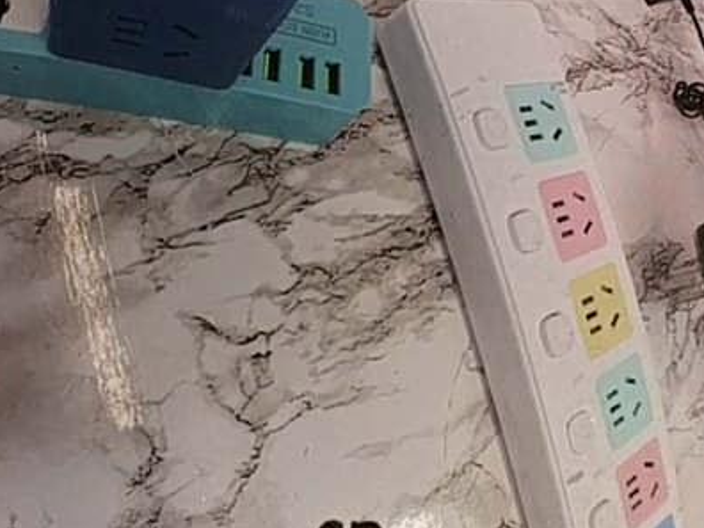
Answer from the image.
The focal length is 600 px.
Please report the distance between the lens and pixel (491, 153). 223 millimetres
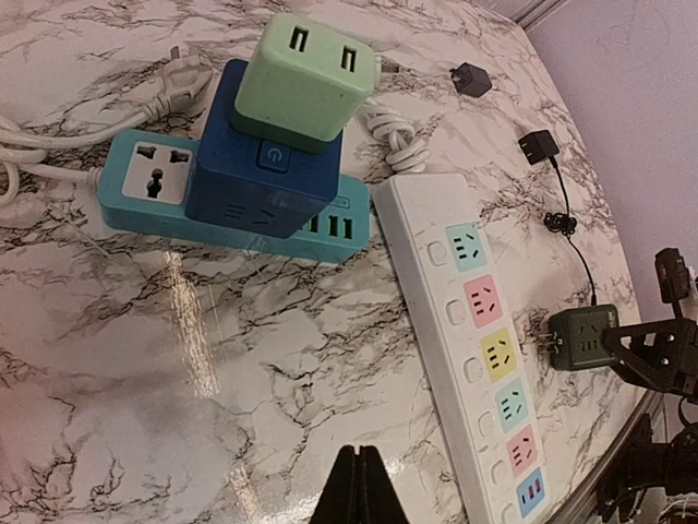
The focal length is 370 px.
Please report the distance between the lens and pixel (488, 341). 251 millimetres
